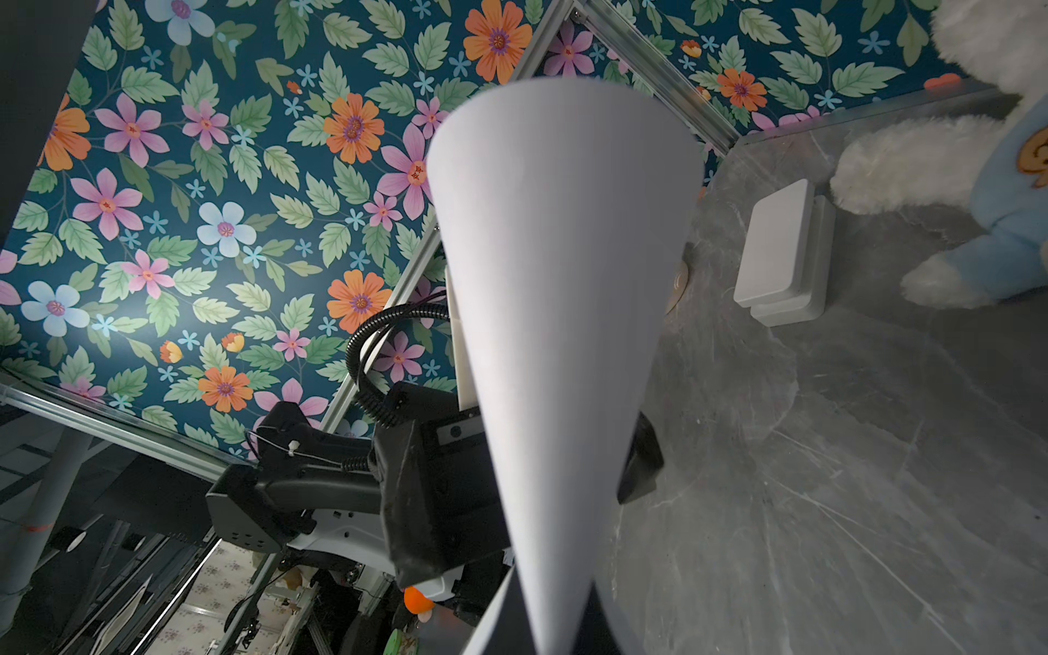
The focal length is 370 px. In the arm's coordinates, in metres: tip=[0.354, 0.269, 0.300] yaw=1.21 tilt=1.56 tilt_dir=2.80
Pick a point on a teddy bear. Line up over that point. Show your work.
Teddy bear: pixel (969, 162)
Where the gripper would land: below the picture
Gap right in the picture ≈ 0.235 m
Gap up in the picture ≈ 0.233 m
Picture right, in the arm's axes = (cos(yaw), sin(yaw)) = (cos(1.21), sin(1.21)) = (0.353, 0.936)
Picture up, in the arm's axes = (-sin(yaw), cos(yaw)) = (-0.936, 0.353)
Move = gap right × picture right + gap up × picture up = 0.235 × (0.353, 0.936) + 0.233 × (-0.936, 0.353) = (-0.135, 0.302) m
New position = tip + move = (0.354, 0.269) + (-0.135, 0.302) = (0.219, 0.571) m
Distance to move = √((-0.135)² + 0.302²) = 0.331 m
Lined up before moving (within 0.02 m)? 0.331 ≥ 0.02, so no
